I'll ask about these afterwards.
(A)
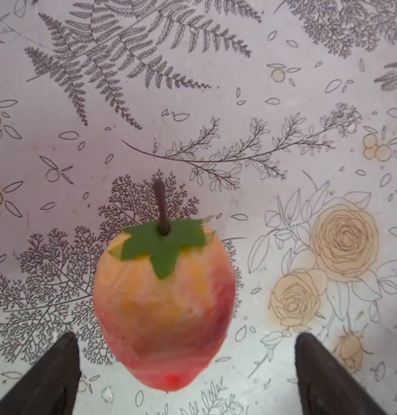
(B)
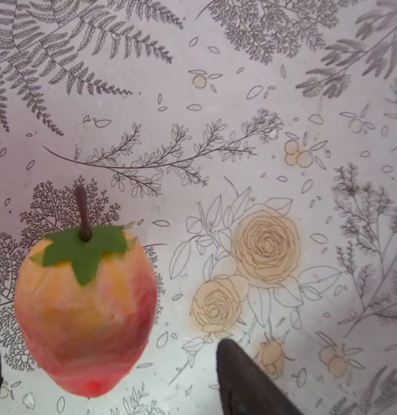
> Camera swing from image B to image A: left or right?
left
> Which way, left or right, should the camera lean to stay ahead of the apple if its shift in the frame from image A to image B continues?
left
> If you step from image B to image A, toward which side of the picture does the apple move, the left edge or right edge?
right edge
